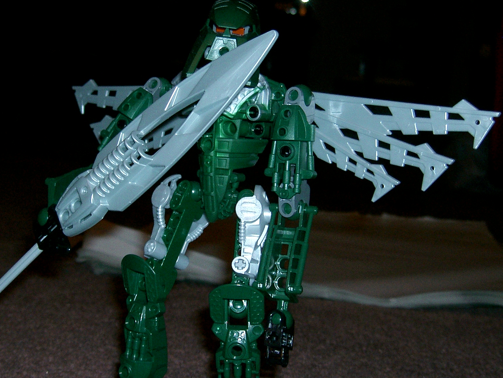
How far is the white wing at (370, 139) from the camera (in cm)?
38.8
